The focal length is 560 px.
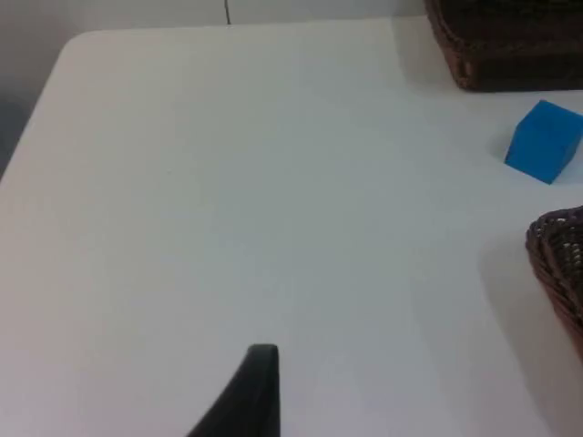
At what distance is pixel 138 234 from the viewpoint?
1.715 feet

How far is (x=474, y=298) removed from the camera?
46.2 cm

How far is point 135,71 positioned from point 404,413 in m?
0.52

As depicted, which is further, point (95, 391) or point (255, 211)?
point (255, 211)

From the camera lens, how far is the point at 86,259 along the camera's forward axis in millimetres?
506

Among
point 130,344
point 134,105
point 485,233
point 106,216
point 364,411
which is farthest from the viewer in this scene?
point 134,105

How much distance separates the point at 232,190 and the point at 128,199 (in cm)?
10.2

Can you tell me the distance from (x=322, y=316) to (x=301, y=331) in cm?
2.2

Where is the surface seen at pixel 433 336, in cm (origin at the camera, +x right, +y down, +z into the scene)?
(10.9, 8.5, 44.1)

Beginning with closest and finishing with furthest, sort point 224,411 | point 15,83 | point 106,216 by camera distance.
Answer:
1. point 224,411
2. point 106,216
3. point 15,83

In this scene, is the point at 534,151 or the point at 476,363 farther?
the point at 534,151

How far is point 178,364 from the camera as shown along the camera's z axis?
43.5 cm

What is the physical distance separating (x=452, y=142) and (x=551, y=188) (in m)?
0.11

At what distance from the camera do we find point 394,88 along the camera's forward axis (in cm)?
64.6

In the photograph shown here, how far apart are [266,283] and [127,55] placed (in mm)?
404

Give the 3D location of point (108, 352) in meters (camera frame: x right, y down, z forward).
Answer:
(-0.147, 0.099, 0.445)

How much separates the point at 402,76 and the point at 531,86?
142 millimetres

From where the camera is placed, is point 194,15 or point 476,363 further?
point 194,15

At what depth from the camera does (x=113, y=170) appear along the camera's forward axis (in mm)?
580

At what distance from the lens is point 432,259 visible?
1.602ft

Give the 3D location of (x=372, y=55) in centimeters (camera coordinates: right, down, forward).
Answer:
(9.5, -21.3, 69.1)

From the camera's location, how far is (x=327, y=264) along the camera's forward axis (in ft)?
1.61

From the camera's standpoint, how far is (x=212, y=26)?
74.9 centimetres
